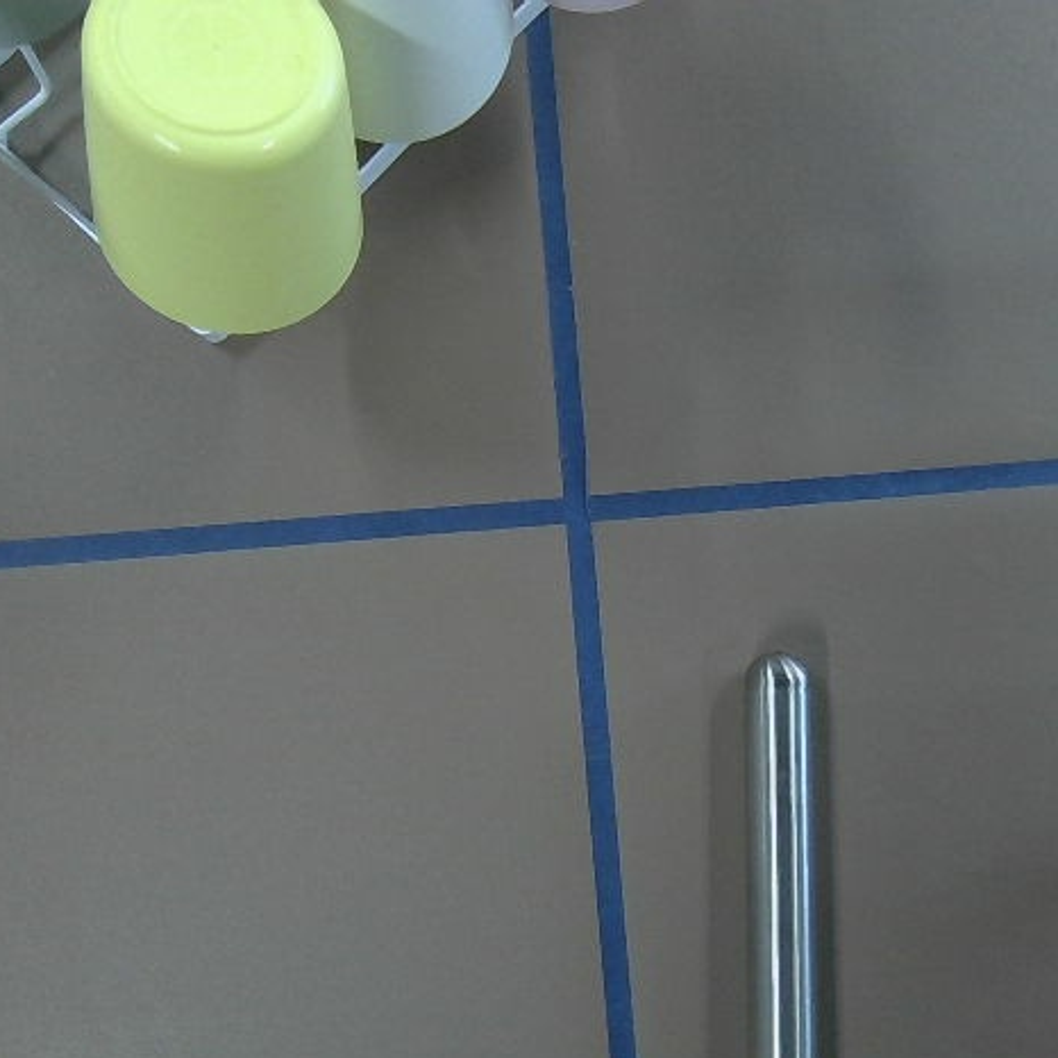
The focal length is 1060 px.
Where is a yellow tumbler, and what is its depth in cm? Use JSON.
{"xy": [219, 123], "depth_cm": 23.7}
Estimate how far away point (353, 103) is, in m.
0.295
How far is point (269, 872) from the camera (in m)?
0.386
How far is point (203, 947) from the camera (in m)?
0.384
